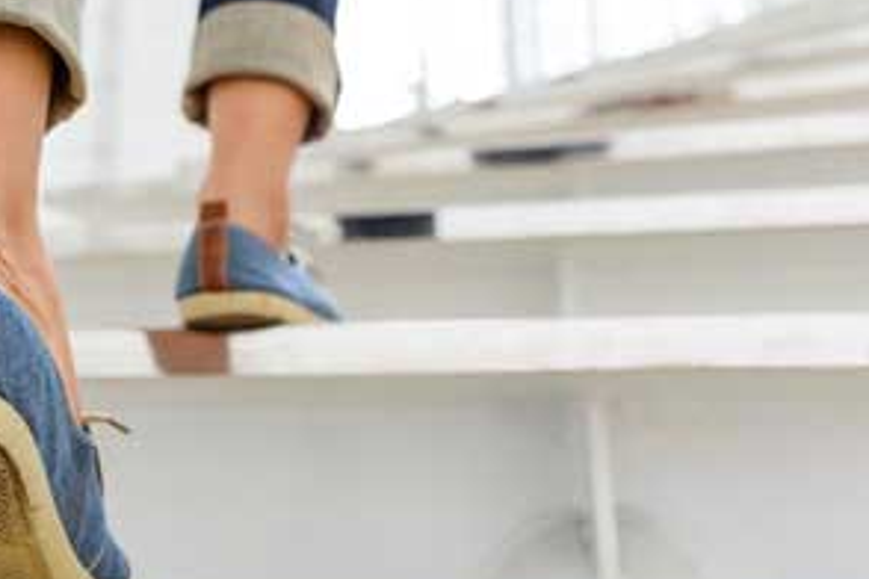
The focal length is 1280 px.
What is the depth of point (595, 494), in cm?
110.3
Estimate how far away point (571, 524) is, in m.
1.135
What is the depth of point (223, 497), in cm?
117.9
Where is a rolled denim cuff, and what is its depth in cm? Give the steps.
Location: (264, 54)
Edges: (196, 45), (335, 66)
Size in the image = sqrt((335 - 196)**2 + (66 - 45)**2) = 141 px
Actual size ~ 11.2 cm
Depth = focal length * actual size / size in the image = 1280 * 11.2 / 141 = 101.7 cm
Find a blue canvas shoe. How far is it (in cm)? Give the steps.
Location: (243, 279)
Edges: (184, 255), (338, 317)
Size in the image = sqrt((338 - 184)**2 + (317 - 255)**2) = 166 px
Actual size ~ 12.8 cm
Depth = focal length * actual size / size in the image = 1280 * 12.8 / 166 = 98.7 cm
